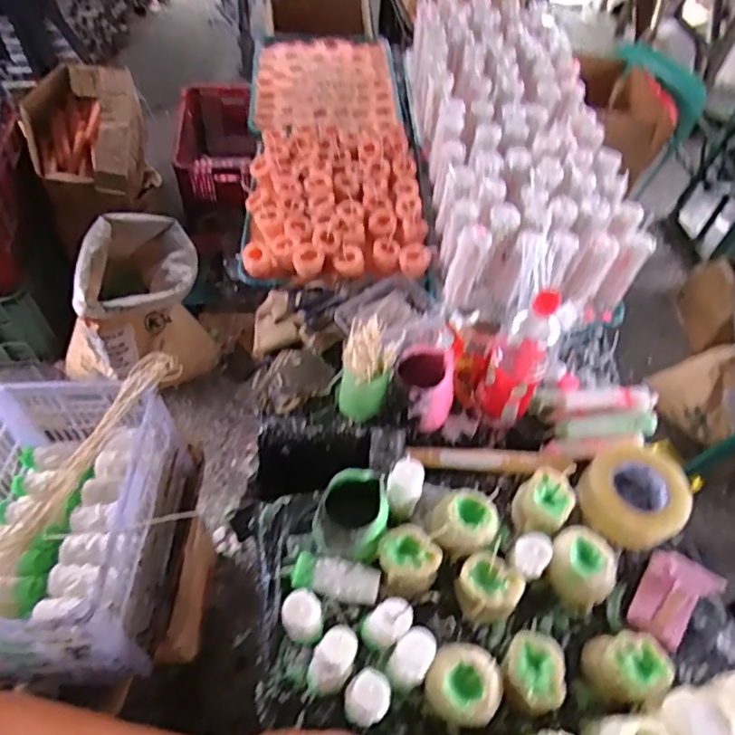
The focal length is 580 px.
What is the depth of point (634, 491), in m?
0.769
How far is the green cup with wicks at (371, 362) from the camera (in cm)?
83.4
